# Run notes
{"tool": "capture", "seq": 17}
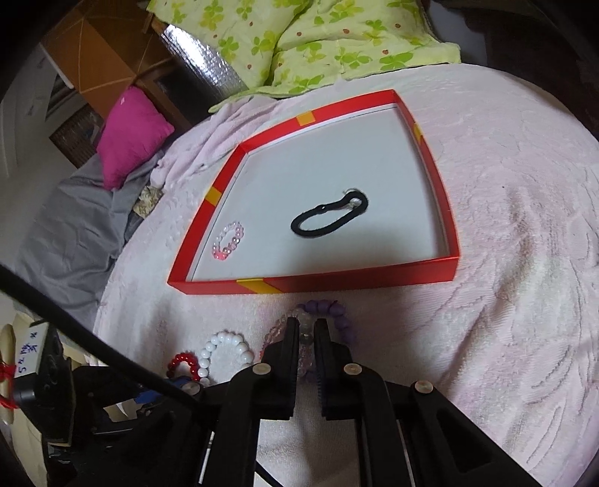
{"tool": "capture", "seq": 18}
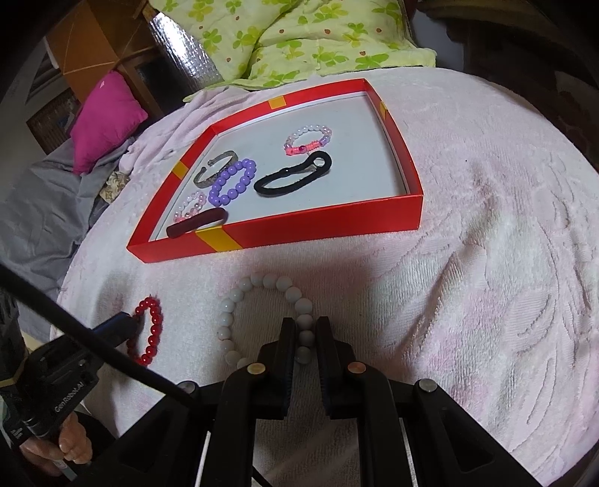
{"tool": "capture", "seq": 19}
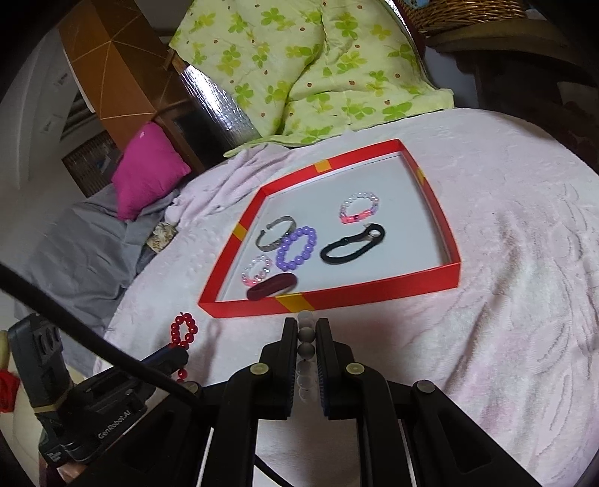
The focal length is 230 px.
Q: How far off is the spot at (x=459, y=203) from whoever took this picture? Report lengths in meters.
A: 0.211 meters.
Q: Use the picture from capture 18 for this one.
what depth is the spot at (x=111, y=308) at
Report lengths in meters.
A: 0.203 meters.
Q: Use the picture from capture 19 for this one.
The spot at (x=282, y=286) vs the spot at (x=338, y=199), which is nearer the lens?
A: The spot at (x=282, y=286).
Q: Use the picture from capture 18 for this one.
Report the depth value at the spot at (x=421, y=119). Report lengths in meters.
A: 0.207 meters.
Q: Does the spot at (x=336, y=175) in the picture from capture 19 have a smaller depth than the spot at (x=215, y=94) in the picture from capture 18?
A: Yes.
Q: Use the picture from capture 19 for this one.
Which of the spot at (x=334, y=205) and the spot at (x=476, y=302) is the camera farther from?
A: The spot at (x=334, y=205).
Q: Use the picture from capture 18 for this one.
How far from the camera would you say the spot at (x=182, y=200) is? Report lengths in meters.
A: 0.240 meters.
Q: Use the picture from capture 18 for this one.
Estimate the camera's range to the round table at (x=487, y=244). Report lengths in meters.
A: 0.106 meters.
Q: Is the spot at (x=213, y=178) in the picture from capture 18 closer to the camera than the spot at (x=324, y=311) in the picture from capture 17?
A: No.
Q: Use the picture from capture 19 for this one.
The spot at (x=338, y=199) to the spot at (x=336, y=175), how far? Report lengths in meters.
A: 0.078 meters.
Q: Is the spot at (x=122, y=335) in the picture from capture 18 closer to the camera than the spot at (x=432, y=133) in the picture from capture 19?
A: Yes.
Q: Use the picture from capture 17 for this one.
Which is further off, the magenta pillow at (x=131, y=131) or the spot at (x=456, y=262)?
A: The magenta pillow at (x=131, y=131).
